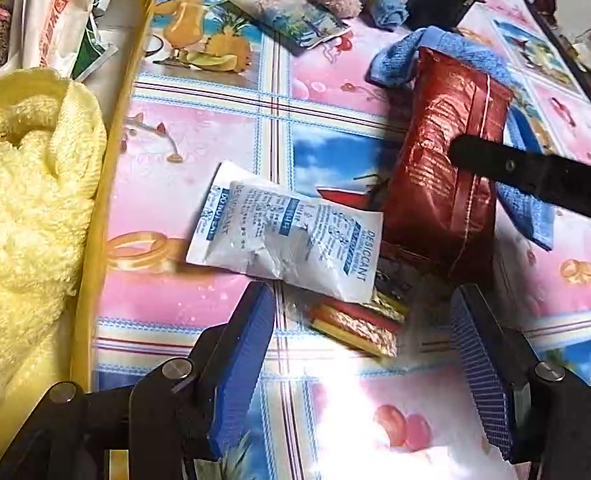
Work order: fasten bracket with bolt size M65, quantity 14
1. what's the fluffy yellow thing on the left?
a towel or cloth
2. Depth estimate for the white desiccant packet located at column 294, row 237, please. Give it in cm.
About 17.6cm
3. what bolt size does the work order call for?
M65
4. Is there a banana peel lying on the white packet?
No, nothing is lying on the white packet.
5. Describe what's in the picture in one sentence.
A black gripper is open over some small packets on a fruit-patterned tablecloth, with a yellow fluffy cloth in a yellow-rimmed container on the left.
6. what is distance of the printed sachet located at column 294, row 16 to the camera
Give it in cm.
About 27.4cm
